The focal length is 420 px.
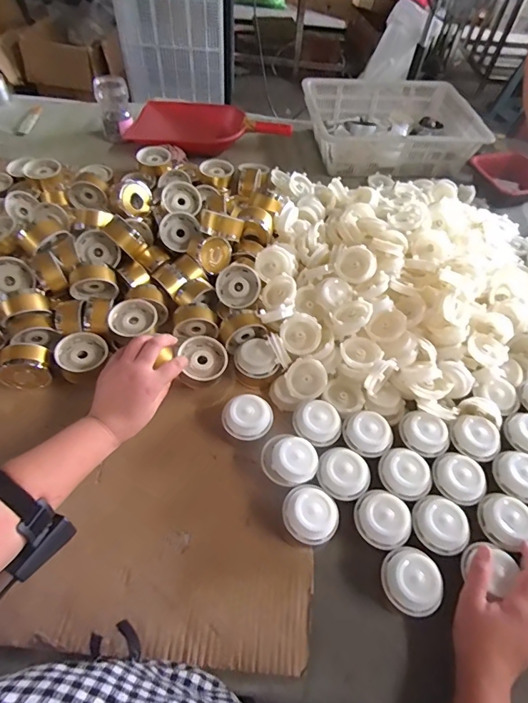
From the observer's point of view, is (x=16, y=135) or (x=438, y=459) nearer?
(x=438, y=459)

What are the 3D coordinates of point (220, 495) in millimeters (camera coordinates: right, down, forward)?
(-55, 180, 527)

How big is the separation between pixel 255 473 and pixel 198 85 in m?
2.31

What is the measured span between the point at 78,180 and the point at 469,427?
747 mm

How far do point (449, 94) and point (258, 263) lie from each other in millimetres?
767

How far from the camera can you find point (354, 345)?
1.970 feet

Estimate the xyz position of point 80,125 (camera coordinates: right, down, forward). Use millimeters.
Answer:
(-452, -555, 1032)

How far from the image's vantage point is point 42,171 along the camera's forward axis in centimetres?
80.3

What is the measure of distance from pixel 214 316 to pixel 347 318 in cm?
19.7

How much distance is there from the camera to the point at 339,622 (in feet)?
1.49

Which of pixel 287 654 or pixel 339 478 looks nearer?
pixel 287 654

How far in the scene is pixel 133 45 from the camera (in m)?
2.15

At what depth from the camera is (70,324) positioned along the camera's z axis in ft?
2.00

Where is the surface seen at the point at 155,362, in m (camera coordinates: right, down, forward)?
(-0.133, 0.014, 0.518)

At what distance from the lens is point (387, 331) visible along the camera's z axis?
605 mm

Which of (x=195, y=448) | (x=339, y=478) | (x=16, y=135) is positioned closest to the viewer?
(x=339, y=478)

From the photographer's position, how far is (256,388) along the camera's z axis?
61.1 centimetres

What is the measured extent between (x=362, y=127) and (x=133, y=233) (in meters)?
0.62

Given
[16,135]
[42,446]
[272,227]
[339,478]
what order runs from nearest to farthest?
[42,446] → [339,478] → [272,227] → [16,135]

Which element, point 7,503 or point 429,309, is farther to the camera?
point 429,309

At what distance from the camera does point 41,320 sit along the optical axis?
1.986ft

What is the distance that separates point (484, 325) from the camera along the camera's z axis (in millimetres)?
641

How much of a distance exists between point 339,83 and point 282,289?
0.69 metres
